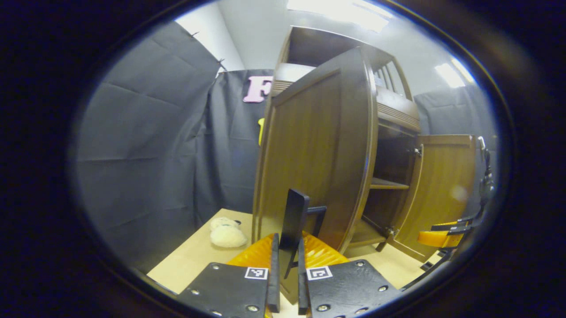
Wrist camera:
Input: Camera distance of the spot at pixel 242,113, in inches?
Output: It's roughly 32.7 in from the lens.
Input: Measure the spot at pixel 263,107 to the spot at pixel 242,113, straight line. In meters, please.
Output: It's about 0.142 m.
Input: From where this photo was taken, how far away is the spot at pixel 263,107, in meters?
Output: It's about 0.841 m away.
